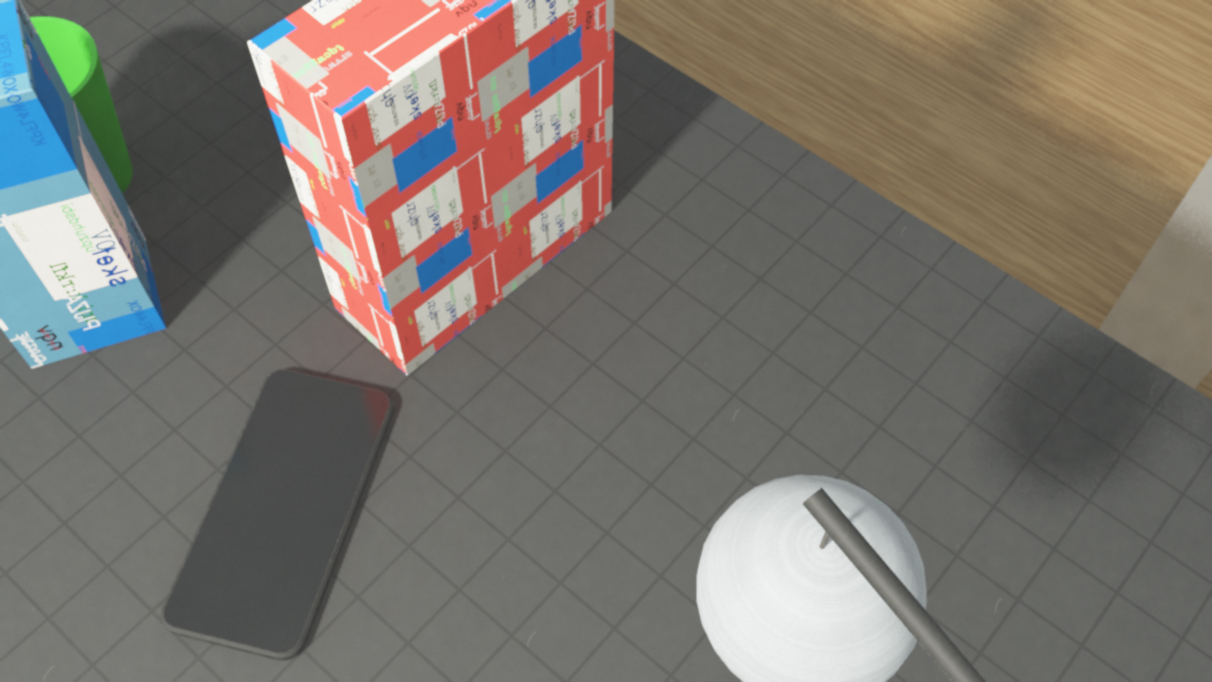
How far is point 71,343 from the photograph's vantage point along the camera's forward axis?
0.68m

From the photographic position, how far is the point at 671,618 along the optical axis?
2.004 ft

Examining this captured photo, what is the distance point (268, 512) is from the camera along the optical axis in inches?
24.82

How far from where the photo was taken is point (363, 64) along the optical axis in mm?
520

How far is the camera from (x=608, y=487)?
648 millimetres

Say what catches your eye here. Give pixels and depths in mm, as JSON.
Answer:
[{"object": "ball", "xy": [804, 587], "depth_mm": 330}]

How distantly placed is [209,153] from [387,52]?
0.944 feet

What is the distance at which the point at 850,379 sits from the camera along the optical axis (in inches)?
26.92

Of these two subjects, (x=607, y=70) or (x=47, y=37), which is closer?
(x=607, y=70)

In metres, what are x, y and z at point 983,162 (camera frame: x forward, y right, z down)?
(1.868, 0.575, -0.272)

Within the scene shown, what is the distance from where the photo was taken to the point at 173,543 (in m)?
0.63

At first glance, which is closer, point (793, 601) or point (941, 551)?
point (793, 601)

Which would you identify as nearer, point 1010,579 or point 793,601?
point 793,601

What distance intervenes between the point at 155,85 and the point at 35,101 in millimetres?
268

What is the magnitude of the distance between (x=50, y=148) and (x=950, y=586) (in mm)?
482

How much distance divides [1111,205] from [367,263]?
1509 mm

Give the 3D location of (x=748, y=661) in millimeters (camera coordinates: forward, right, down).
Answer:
(341, 40, 89)

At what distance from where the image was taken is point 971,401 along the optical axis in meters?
0.68
